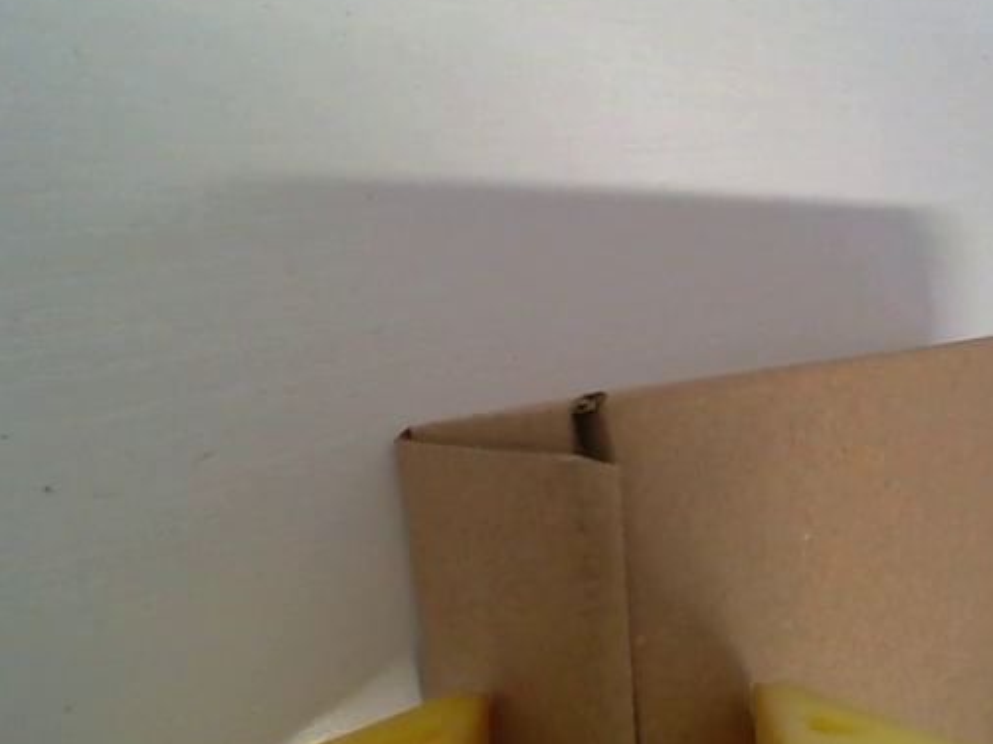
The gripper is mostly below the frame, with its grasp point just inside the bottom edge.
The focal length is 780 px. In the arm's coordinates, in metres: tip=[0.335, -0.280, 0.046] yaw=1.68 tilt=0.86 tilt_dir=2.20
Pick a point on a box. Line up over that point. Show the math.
Box: at (857, 525)
Where the gripper would land: (609, 733)
Gap right in the image ≈ 0.034 m
Gap up in the image ≈ 0.023 m
Image right, in the arm's axes = (cos(yaw), sin(yaw)) = (cos(1.68), sin(1.68)) = (-0.109, 0.994)
Image up, in the arm's axes = (-sin(yaw), cos(yaw)) = (-0.994, -0.109)
Move = gap right × image right + gap up × image up = 0.034 × (-0.109, 0.994) + 0.023 × (-0.994, -0.109) = (-0.027, 0.031) m
Goal = tip + move = (0.335, -0.280) + (-0.027, 0.031) = (0.308, -0.249) m
Length of the move = √((-0.027)² + 0.031²) = 0.041 m
Lined up already (within 0.02 m)? 0.041 ≥ 0.02, so no
